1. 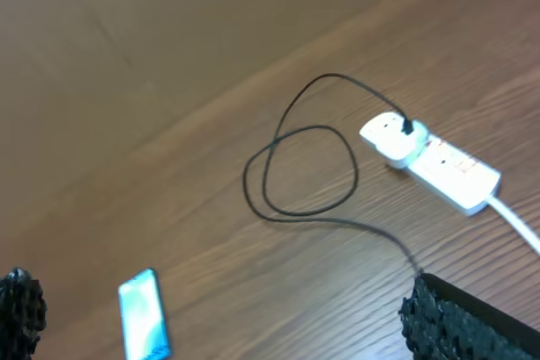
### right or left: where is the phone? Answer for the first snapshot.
left

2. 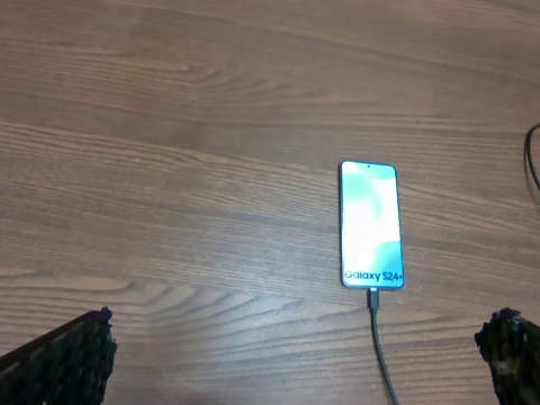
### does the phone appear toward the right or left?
right

